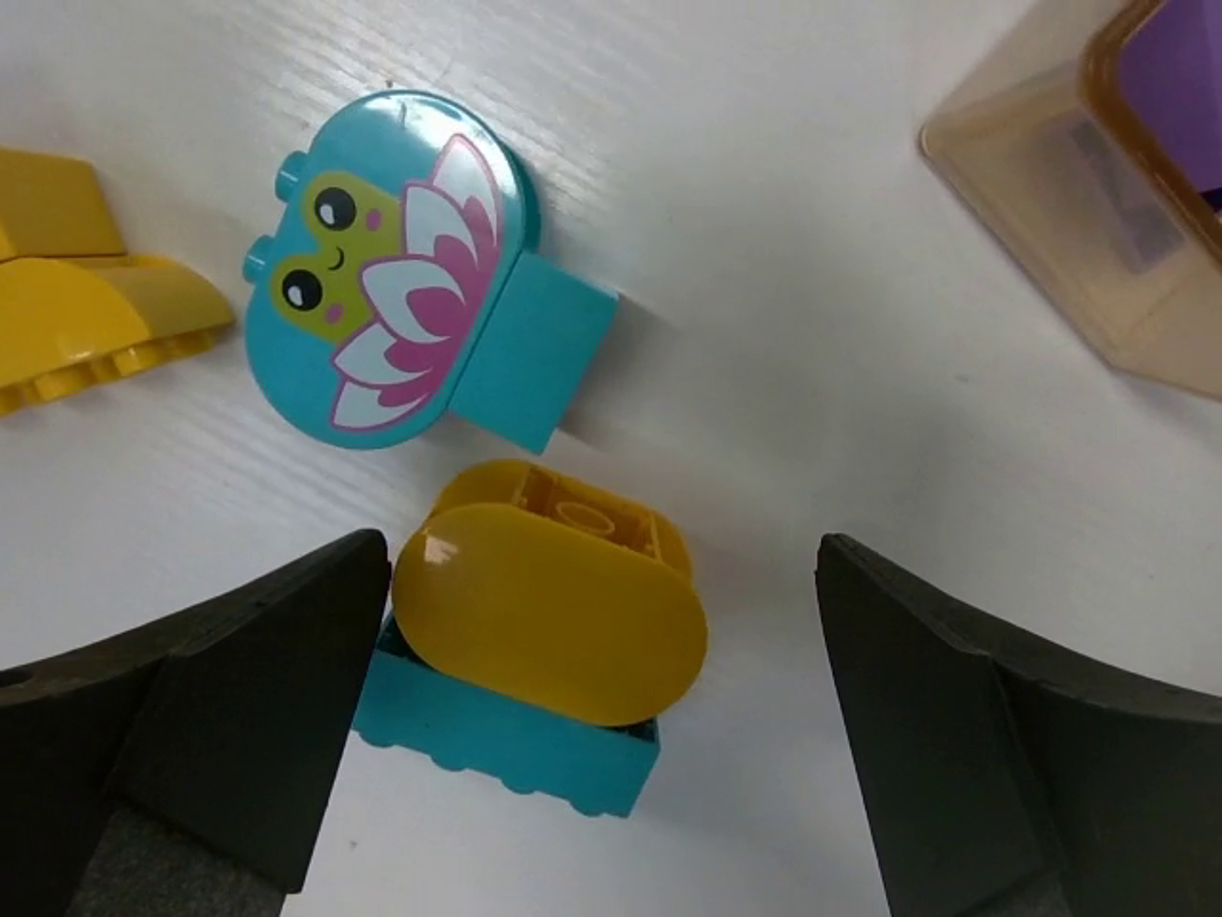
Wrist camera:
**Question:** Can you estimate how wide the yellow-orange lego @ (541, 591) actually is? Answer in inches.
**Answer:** Maybe 2.3 in.

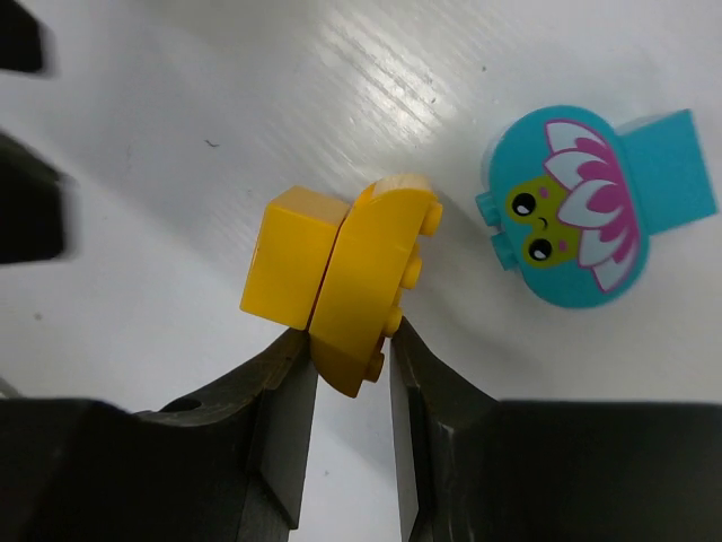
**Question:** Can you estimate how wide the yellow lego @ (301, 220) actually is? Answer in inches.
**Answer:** Maybe 0.7 in.

